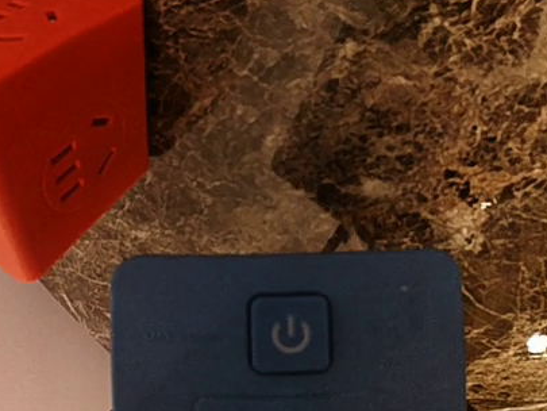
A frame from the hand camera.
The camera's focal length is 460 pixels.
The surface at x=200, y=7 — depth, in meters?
It's about 0.103 m away.
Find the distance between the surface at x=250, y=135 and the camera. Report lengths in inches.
Close to 4.9 in.
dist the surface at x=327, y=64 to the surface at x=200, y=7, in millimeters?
Estimated: 34 mm.
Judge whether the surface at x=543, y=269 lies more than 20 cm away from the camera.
nope
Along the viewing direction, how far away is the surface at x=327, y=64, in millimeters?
Roughly 99 mm.
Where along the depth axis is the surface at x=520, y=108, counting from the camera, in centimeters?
It's about 8.5 cm away.
